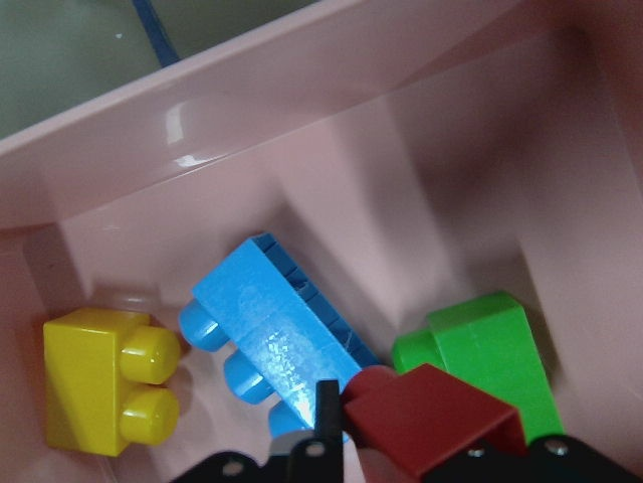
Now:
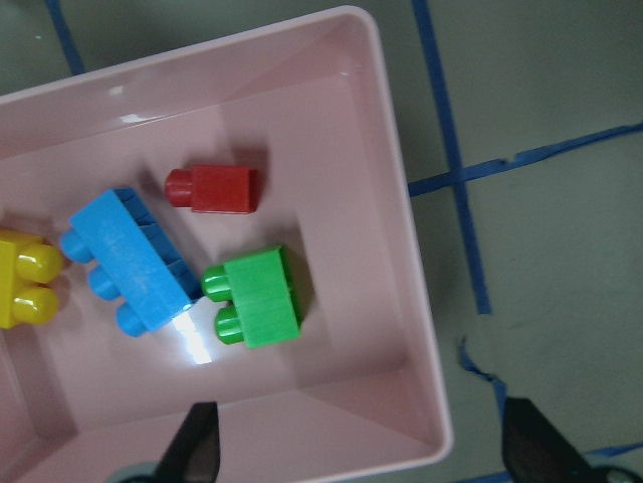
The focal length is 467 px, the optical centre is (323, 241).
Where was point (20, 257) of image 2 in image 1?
[124, 350]
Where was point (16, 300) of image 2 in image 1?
[125, 413]
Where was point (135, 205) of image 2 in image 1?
[280, 257]
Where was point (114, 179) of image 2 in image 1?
[240, 224]
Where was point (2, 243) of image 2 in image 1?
[98, 333]
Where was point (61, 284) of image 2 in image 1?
[180, 379]
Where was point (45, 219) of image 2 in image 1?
[150, 290]
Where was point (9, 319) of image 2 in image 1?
[116, 442]
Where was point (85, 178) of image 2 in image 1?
[201, 226]
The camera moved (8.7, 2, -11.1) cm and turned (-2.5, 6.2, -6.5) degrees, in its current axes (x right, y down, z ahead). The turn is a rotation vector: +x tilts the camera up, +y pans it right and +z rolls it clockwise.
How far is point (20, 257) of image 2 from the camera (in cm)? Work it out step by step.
Match in image 1: (124, 350)
Lens distortion: small
Corrected for the turn = (124, 350) rotated by (2.5, -6.2, 6.5) degrees = (53, 307)
Shift in y = 307 - 257 = 50 px
Pixels from centre = 307 - 241 = 66 px
Depth = (focal length × move down - pixels from centre × move ahead) / shift = (467 × 2 - 66 × (-11.1)) / 50 = (934 - (-732.6)) / 50 = 1666.6 / 50 = 33.3 cm
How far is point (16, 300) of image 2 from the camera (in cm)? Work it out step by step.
Match in image 1: (125, 413)
Lens distortion: small
Corrected for the turn = (125, 413) rotated by (2.5, -6.2, 6.5) degrees = (47, 372)
Shift in y = 372 - 300 = 72 px
Pixels from centre = 372 - 241 = 131 px
Depth = (focal length × move down - pixels from centre × move ahead) / shift = (467 × 2 - 131 × (-11.1)) / 72 = (934 - (-1454.1)) / 72 = 2388.1 / 72 = 33.2 cm
